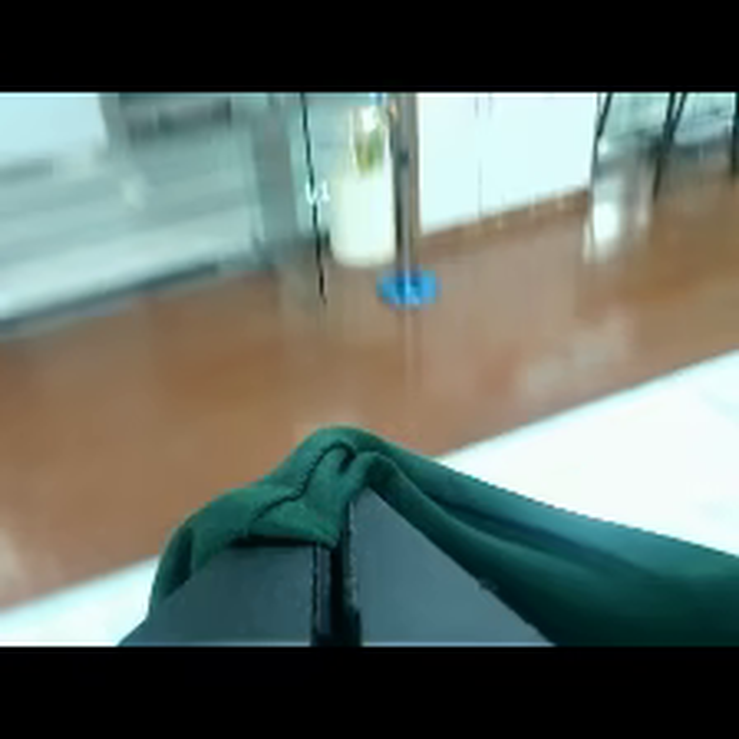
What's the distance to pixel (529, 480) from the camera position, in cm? 110.7 centimeters
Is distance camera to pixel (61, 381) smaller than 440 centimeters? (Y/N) Y
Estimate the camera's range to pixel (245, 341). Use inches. 81.4 inches
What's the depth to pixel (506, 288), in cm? 218.8 centimeters
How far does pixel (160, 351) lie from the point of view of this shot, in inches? 80.8 inches
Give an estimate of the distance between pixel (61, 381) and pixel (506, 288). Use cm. 119.7 centimeters
